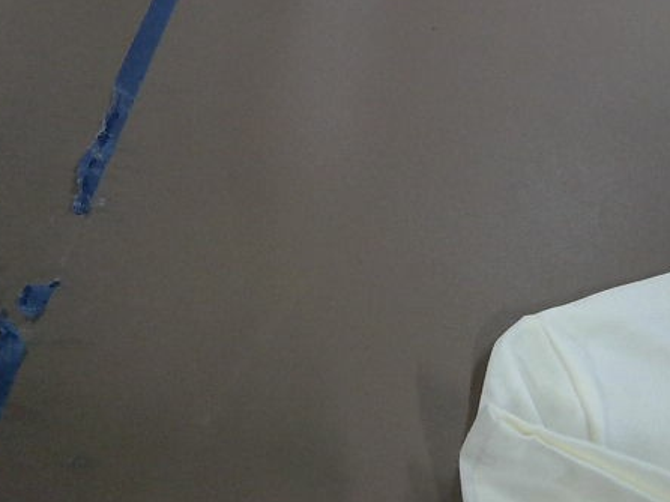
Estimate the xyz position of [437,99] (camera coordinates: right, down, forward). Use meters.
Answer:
(0.047, -0.069, 0.316)

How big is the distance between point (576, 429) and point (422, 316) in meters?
0.07

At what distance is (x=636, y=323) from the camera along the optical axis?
10.75 inches

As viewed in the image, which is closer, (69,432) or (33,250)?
(69,432)

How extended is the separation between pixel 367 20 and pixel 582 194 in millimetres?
130

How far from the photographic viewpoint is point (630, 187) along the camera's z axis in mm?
309

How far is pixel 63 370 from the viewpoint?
0.762ft

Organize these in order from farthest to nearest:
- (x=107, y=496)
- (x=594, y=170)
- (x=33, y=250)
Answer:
(x=594, y=170) → (x=33, y=250) → (x=107, y=496)

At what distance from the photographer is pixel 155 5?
0.32 m

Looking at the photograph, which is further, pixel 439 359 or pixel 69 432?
pixel 439 359

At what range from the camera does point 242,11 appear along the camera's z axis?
32.2 centimetres

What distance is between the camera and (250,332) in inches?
9.76

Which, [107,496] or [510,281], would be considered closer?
[107,496]

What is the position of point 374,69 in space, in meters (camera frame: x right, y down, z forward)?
(0.018, -0.082, 0.318)

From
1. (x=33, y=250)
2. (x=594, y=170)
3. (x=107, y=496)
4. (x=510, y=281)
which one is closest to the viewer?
(x=107, y=496)

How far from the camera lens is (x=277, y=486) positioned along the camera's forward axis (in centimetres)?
22.4

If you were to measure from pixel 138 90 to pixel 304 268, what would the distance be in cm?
10.2

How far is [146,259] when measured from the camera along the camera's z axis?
0.838ft

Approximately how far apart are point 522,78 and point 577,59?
37 millimetres

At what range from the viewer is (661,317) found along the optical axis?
0.906 ft

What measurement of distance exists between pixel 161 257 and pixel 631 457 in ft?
0.60

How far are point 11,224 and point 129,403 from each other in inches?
3.11

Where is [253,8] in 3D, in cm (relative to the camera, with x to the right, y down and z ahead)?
(-3.7, -11.1, 32.4)
